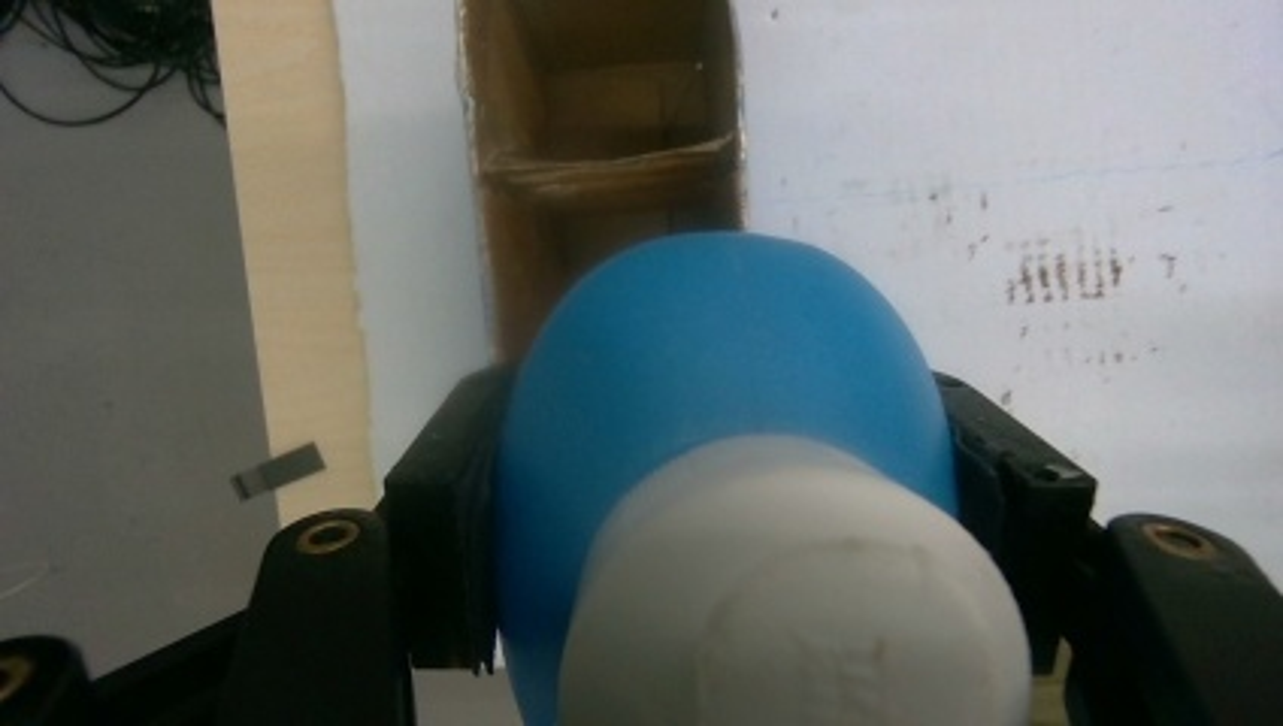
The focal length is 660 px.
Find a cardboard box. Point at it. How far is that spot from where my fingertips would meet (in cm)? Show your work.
Where the fingertips would meet: at (698, 407), depth ≈ 11.4 cm
Cardboard box: at (600, 77), depth ≈ 40.5 cm
Forward = object depth − fingertip depth = 40.5 − 11.4 = 29.1 cm
Right of the fingertips ≈ -3.5 cm
Down from the fingertips ≈ -18.5 cm
Straight-line distance = √(forward² + right² + down²) = √(29.1² + (-3.5)² + (-18.5)²) = 34.7 cm
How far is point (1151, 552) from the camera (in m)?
0.065
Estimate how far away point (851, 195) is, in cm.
41.2
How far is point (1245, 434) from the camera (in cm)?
42.0
